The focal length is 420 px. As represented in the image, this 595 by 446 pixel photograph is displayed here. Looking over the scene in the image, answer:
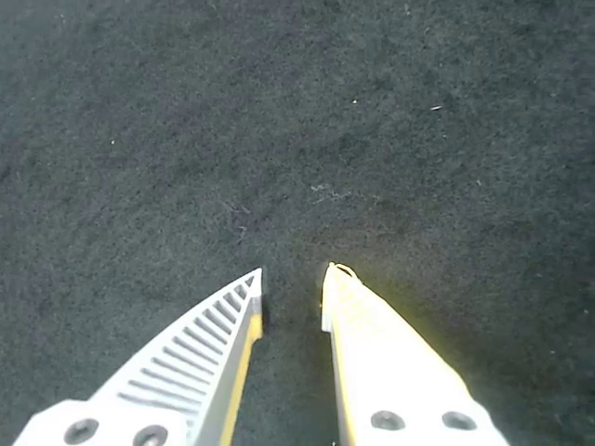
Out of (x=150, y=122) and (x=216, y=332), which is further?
(x=150, y=122)

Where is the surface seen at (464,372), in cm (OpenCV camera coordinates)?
(5.6, 4.8, 13.4)

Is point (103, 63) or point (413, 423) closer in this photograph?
point (413, 423)

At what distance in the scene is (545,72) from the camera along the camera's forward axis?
0.471 feet

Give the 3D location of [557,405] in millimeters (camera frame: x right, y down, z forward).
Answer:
(83, 58, 130)

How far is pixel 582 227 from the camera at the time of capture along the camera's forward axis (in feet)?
0.45

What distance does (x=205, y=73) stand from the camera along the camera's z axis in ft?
0.52

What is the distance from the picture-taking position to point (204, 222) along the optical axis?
15.3 centimetres

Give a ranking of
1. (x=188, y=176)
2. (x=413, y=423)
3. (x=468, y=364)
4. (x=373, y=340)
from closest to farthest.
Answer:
(x=413, y=423) → (x=373, y=340) → (x=468, y=364) → (x=188, y=176)

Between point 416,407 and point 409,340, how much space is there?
22 millimetres

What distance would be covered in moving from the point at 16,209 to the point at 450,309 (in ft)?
0.54

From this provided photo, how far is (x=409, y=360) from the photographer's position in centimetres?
8.9

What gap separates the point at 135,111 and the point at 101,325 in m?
0.08

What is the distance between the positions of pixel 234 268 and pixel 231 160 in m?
0.04

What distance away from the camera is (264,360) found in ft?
0.47

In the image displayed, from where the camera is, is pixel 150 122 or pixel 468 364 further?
pixel 150 122

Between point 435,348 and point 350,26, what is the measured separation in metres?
0.12

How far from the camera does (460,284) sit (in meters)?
0.14

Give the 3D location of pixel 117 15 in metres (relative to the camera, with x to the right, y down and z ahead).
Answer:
(-0.067, -0.080, 0.168)

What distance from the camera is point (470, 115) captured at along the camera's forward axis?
0.14m

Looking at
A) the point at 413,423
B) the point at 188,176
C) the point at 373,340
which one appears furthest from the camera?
the point at 188,176

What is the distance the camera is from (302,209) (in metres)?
0.15

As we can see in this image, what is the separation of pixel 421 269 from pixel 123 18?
148 mm
